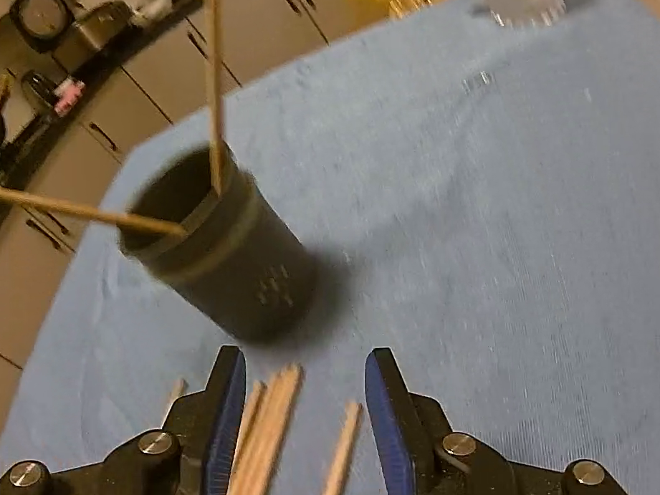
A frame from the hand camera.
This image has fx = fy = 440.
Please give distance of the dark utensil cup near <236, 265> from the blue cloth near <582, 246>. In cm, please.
17.8

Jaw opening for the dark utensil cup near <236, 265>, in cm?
6.8

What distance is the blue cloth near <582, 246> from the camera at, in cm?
18.9

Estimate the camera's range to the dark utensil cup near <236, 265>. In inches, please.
8.8

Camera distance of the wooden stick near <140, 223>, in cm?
23.3

